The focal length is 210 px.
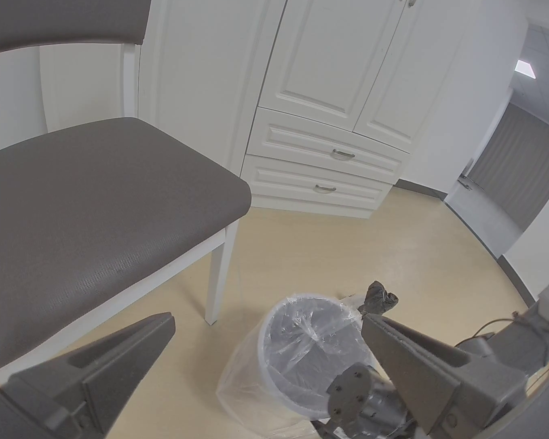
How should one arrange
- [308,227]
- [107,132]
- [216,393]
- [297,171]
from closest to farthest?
1. [107,132]
2. [216,393]
3. [297,171]
4. [308,227]

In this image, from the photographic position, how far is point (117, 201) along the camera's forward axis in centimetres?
18.2

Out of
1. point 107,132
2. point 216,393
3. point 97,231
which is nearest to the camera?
point 97,231

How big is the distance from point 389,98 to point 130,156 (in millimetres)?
900

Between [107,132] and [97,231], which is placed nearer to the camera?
[97,231]

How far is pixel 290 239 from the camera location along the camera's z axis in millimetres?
879

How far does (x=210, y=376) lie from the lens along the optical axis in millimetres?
421

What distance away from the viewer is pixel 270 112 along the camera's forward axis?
0.675 m

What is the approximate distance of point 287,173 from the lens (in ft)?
2.862

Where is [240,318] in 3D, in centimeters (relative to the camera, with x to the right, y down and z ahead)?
(-9.5, 28.6, 56.4)

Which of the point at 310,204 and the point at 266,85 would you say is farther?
the point at 310,204

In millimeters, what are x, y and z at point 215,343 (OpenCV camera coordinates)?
(-151, 326, 487)

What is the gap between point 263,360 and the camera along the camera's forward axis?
0.949 ft

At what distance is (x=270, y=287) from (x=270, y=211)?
40.5cm

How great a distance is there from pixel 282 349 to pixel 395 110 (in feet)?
3.093

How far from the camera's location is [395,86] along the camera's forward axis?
672 mm

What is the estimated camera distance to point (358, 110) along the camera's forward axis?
2.383 ft

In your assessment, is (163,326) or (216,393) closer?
(163,326)

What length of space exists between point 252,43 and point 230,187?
0.554 meters

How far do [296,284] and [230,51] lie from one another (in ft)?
2.588

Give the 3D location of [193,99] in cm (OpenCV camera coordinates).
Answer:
(-26.1, -39.0, 59.4)

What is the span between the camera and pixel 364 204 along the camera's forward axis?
1.097 metres

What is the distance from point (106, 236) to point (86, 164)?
5.66 inches
